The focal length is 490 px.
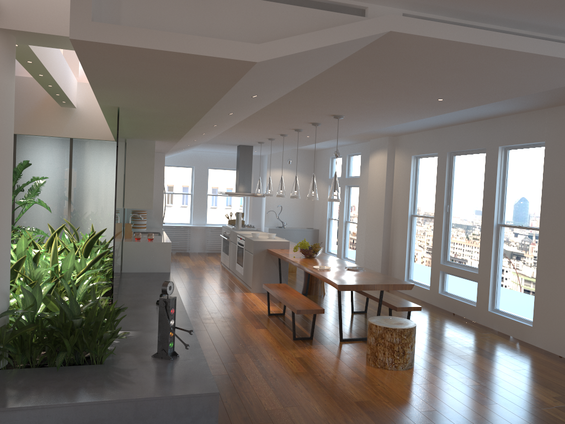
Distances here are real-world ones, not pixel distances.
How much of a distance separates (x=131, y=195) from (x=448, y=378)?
476cm

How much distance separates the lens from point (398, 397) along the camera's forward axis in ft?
13.0

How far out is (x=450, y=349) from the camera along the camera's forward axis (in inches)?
209

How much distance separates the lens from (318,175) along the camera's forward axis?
1243 cm

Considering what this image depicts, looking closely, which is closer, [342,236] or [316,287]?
[316,287]

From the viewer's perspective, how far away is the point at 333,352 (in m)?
5.03

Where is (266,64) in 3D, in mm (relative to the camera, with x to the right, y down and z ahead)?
(-84, -788, 2623)

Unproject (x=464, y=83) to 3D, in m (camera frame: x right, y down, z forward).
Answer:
(1.41, -0.99, 3.79)

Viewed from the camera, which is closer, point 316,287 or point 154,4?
point 154,4

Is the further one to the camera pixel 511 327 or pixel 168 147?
pixel 168 147

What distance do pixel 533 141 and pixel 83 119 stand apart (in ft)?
20.0

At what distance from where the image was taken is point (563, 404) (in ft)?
13.1

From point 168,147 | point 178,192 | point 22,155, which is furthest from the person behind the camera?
point 178,192

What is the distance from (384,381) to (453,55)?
2.77 meters

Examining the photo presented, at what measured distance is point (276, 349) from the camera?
16.6 feet

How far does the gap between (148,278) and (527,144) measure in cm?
510

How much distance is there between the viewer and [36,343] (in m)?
3.30

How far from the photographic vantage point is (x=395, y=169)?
8.75 m

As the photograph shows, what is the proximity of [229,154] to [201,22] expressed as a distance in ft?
32.8

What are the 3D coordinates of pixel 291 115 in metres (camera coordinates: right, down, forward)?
(0.11, -1.14, 5.74)

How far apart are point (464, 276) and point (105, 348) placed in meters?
5.11

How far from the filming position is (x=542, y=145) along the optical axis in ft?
18.8

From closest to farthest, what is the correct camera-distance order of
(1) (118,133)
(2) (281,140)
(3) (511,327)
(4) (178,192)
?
(1) (118,133) < (3) (511,327) < (2) (281,140) < (4) (178,192)
